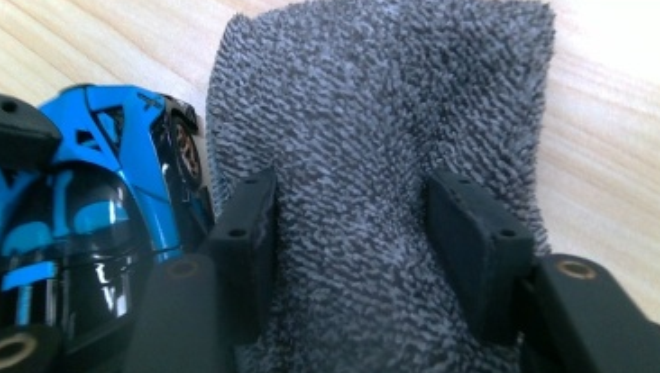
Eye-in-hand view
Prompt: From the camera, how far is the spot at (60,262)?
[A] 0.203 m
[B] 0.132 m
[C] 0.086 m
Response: [C] 0.086 m

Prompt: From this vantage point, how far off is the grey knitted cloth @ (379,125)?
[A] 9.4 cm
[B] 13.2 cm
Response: [A] 9.4 cm

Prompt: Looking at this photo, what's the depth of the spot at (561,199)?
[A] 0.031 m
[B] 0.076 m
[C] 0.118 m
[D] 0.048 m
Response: [C] 0.118 m

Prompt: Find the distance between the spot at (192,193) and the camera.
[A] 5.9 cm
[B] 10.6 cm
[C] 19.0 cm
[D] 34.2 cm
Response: [B] 10.6 cm

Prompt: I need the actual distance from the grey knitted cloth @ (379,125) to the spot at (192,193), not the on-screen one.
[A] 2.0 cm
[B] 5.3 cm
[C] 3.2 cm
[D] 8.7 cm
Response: [B] 5.3 cm

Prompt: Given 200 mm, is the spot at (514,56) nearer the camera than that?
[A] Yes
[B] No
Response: [A] Yes

